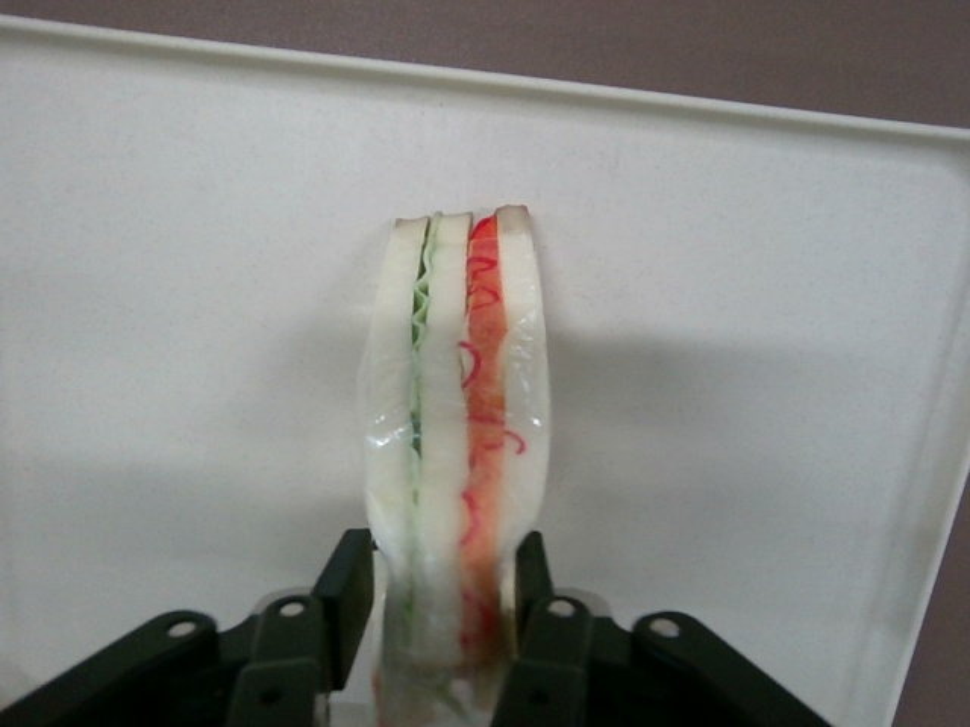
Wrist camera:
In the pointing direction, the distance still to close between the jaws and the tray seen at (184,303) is 55 mm.
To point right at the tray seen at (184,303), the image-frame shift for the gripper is up.
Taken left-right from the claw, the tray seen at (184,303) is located 95 mm to the left.
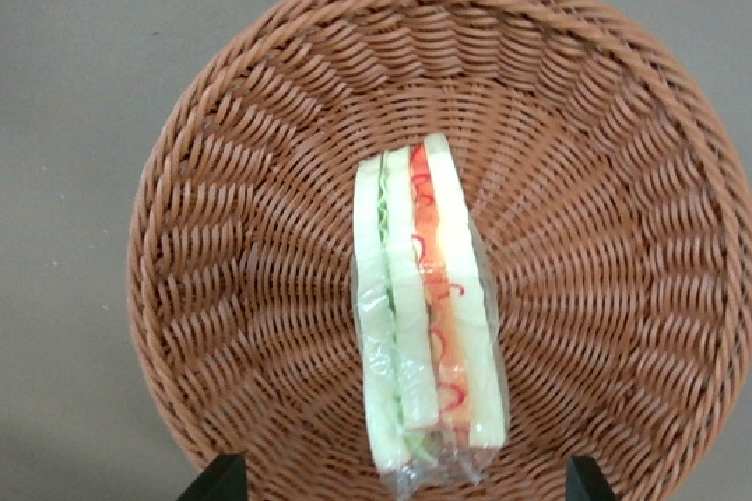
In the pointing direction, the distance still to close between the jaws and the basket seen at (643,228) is 129 mm.
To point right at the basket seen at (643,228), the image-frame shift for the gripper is up.
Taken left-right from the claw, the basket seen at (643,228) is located 113 mm to the right.
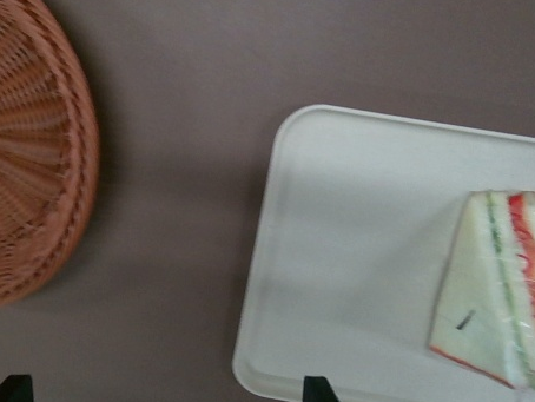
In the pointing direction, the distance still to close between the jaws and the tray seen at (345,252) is 222 mm.
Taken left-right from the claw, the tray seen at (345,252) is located 131 mm to the right.
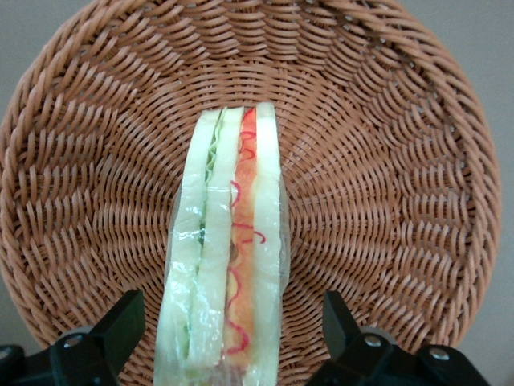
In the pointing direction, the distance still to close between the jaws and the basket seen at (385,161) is 61 mm.
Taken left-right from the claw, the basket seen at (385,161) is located 99 mm to the right.
